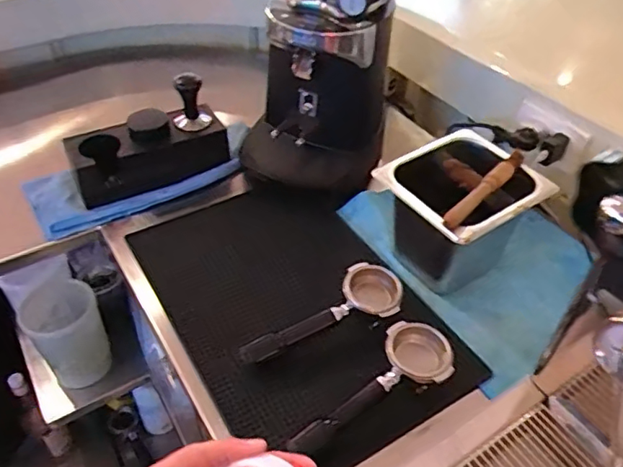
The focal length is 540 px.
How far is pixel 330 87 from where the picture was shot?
0.834 metres

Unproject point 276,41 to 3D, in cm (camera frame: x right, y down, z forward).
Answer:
(-5.3, -29.4, 83.1)

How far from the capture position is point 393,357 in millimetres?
612

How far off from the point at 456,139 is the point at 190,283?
442 mm

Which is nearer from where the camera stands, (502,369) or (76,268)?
(502,369)

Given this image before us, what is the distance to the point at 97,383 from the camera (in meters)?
1.091

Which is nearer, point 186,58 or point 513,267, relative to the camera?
point 513,267

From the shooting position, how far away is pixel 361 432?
589 mm

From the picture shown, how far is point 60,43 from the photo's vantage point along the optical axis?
3.750 ft

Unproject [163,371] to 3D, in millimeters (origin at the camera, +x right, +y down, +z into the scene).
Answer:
(-289, 270, 1062)

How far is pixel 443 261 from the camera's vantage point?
69.9 centimetres

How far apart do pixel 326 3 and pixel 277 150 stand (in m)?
0.228

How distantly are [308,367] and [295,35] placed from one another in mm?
449

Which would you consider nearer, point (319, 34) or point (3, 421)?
point (319, 34)

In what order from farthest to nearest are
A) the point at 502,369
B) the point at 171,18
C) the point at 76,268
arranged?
the point at 171,18 → the point at 76,268 → the point at 502,369

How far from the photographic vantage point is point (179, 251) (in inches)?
32.97

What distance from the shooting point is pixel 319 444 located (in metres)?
0.568

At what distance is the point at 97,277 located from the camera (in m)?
1.119

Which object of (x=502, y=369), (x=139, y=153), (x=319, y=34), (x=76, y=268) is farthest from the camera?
(x=76, y=268)

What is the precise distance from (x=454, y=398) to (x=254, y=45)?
3.011 feet

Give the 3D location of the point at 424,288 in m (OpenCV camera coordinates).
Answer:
(0.155, 0.076, 0.746)

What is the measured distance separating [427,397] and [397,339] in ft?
0.254

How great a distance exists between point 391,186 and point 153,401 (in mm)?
988
